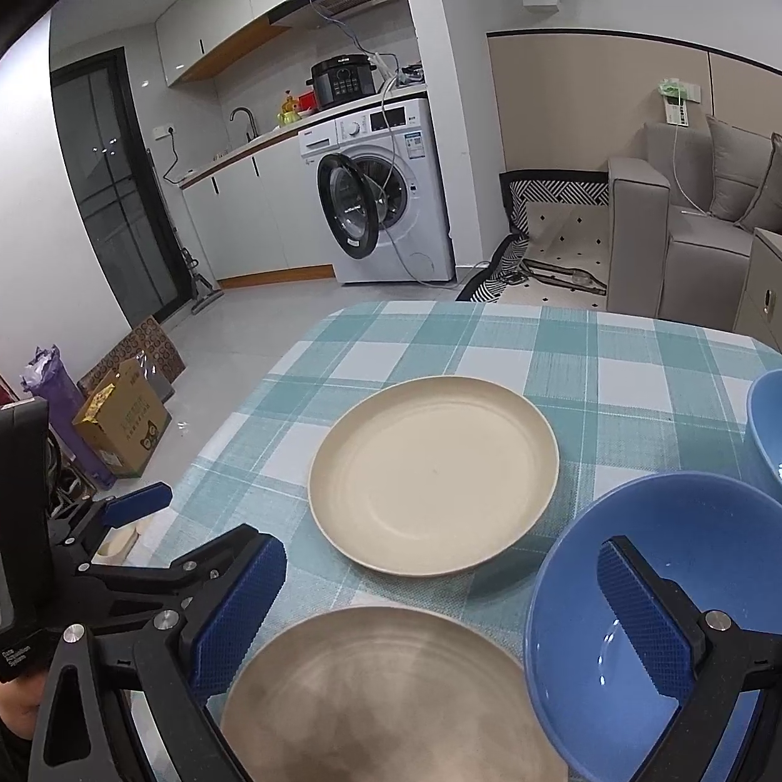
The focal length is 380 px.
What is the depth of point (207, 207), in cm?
175.8
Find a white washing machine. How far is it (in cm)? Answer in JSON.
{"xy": [347, 170], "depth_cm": 112.1}
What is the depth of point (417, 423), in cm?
34.8
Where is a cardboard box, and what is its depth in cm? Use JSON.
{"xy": [122, 419], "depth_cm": 97.5}
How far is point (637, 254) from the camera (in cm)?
99.5
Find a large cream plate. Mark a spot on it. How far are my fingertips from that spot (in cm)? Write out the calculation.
Where the fingertips would meet: at (443, 538), depth ≈ 12.9 cm
Large cream plate: at (434, 472), depth ≈ 31.4 cm
Ahead = object depth - fingertip depth = 31.4 - 12.9 = 18.5 cm
Right of the fingertips ≈ -0.5 cm
Down from the fingertips ≈ -0.4 cm
Distance = √(ahead² + right² + down²) = √(18.5² + (-0.5)² + (-0.4)²) = 18.5 cm
